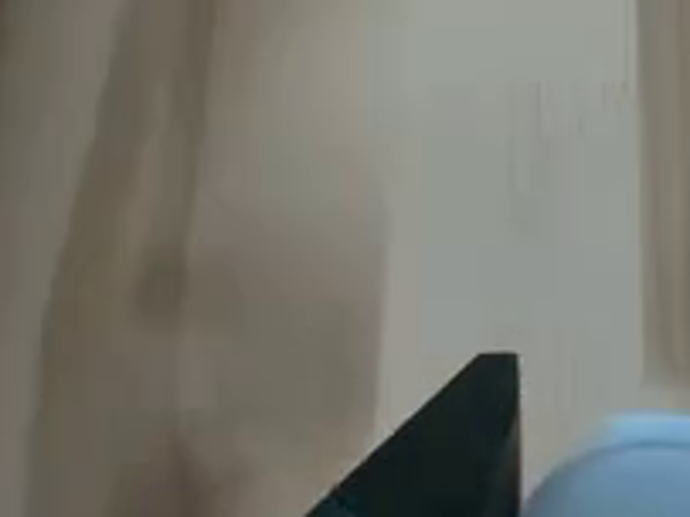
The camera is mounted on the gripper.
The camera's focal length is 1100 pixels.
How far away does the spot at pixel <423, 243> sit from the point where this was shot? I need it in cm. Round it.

The depth is 19 centimeters.

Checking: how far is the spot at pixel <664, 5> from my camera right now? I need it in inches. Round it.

Somewhere near 8 inches.

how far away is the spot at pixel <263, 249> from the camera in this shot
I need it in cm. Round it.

It's 20 centimeters away.

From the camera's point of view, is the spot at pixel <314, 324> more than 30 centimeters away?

No.

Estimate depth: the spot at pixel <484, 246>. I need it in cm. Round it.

Looks like 19 centimeters.

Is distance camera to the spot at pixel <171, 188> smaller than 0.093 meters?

No.

